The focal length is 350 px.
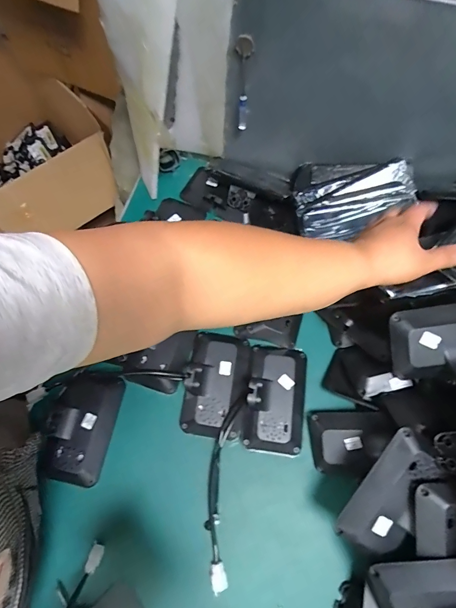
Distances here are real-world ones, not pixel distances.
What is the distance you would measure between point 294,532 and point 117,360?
368 millimetres

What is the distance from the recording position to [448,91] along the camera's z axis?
0.555 metres

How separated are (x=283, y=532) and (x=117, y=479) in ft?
0.842

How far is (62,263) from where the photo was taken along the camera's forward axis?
8.50 inches

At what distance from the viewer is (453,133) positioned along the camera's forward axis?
1.963 feet

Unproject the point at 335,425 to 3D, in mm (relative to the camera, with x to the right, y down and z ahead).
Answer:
(156, 178, 520)

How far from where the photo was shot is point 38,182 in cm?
114.5

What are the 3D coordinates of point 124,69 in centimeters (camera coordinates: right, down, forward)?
(-17.9, -40.3, 60.3)

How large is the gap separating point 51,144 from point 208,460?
1562 millimetres

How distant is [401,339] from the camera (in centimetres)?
44.2

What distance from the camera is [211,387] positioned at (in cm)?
54.5

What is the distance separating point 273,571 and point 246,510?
0.270ft

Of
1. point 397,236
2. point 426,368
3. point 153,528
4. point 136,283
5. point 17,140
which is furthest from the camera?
point 17,140

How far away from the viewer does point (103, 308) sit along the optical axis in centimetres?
27.8

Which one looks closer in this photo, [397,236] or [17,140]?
[397,236]

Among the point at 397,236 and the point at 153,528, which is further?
the point at 153,528

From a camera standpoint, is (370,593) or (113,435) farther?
(113,435)

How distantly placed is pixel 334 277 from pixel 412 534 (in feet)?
1.026

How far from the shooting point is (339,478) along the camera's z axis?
0.521 meters

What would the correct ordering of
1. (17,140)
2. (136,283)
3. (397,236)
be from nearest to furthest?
1. (136,283)
2. (397,236)
3. (17,140)

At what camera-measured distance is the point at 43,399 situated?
1.803 feet

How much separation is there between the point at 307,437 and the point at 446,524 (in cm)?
19.5

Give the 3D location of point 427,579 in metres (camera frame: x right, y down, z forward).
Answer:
(0.212, 0.294, 0.381)
